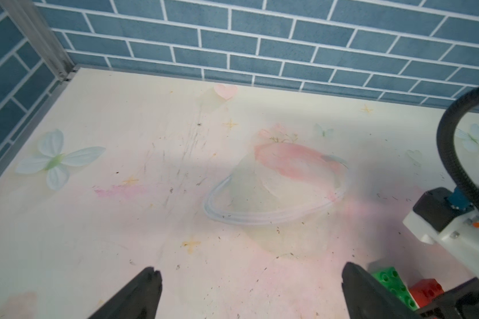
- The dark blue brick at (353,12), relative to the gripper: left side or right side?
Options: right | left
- right
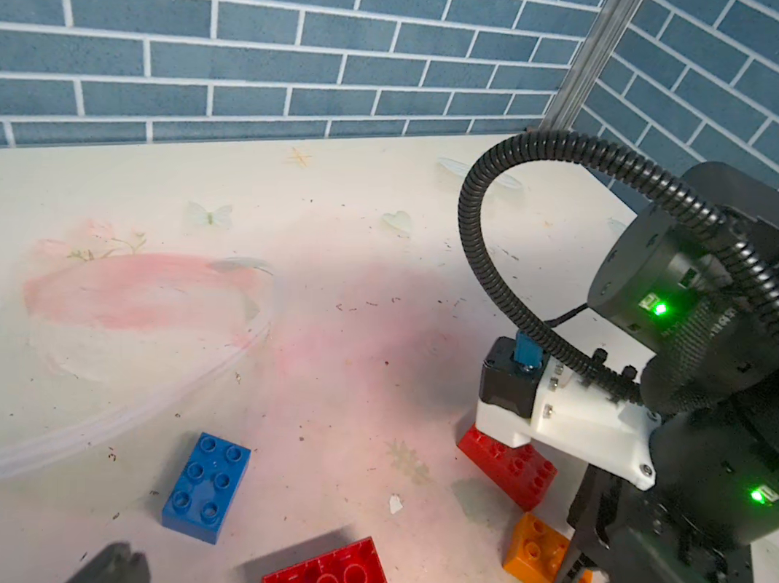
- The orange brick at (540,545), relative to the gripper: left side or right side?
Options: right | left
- right
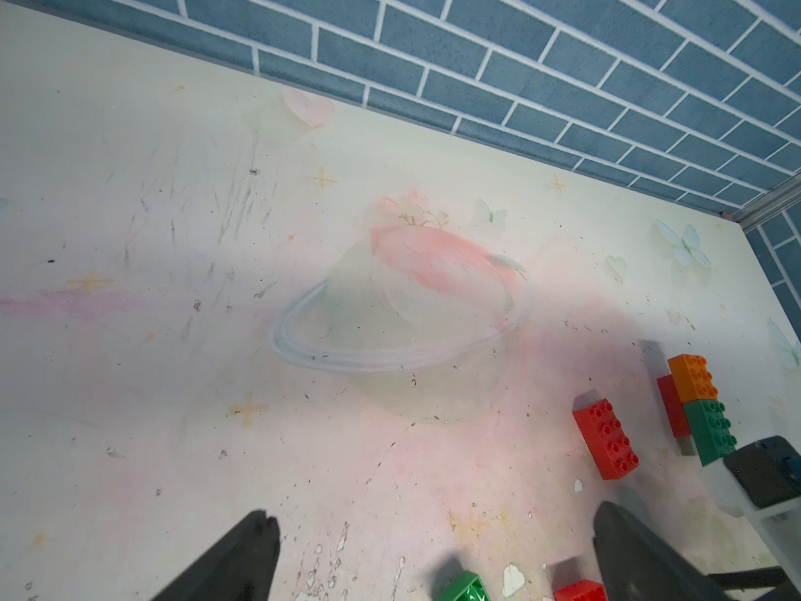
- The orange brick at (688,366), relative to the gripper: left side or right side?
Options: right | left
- right
